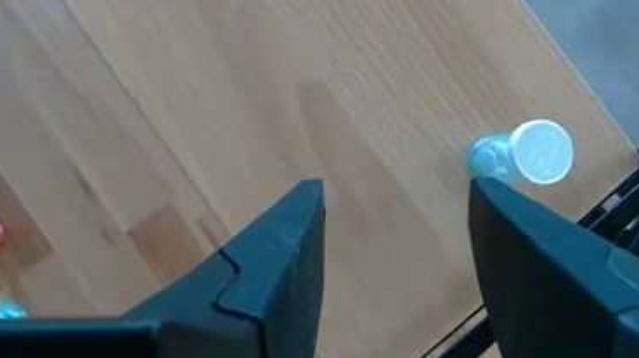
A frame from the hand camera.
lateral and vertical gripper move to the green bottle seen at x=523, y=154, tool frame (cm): 5.8 to the right / 4.2 down
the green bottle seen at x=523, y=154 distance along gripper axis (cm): 11.0
